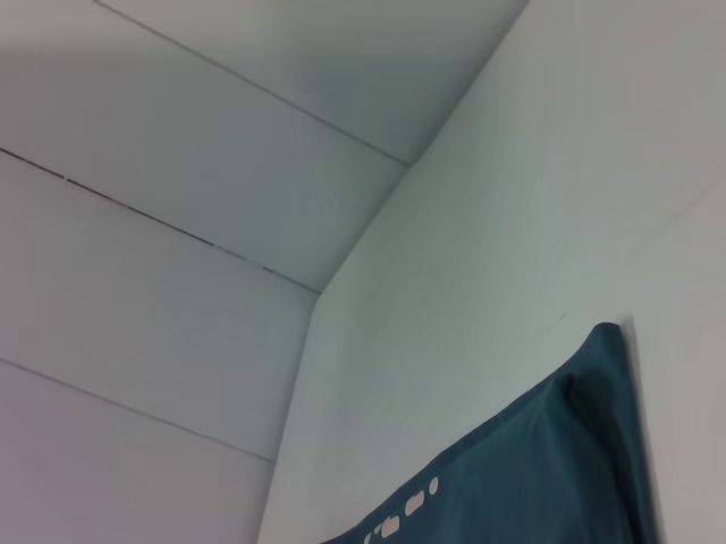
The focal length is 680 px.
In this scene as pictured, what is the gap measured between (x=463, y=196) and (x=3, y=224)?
0.823m

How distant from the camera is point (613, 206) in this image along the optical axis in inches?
20.25

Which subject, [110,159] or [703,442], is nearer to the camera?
[703,442]

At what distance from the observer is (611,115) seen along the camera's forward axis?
580 mm

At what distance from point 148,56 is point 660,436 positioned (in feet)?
3.192

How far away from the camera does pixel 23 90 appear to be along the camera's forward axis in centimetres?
116.1

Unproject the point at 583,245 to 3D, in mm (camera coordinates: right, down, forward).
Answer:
(164, -22, 530)

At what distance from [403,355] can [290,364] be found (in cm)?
54.5

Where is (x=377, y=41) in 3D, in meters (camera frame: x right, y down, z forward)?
(0.010, -0.341, 1.009)

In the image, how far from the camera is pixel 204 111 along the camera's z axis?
114.2cm

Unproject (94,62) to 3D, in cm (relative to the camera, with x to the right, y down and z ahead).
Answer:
(-43.9, -33.8, 110.6)

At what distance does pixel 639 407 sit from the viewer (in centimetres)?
39.5

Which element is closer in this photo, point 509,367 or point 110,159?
point 509,367

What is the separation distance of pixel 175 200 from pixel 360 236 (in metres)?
0.353

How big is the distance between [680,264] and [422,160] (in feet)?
2.402

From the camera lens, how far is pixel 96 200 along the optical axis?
130.0cm

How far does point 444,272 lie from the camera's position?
0.795 meters

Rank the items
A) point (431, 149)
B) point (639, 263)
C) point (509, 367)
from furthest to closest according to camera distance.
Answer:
point (431, 149)
point (509, 367)
point (639, 263)

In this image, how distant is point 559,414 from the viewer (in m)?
0.443

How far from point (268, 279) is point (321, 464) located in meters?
0.560

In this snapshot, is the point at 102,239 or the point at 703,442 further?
the point at 102,239

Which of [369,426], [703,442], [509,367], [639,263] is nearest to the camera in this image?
[703,442]

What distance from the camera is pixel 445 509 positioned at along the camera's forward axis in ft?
1.808
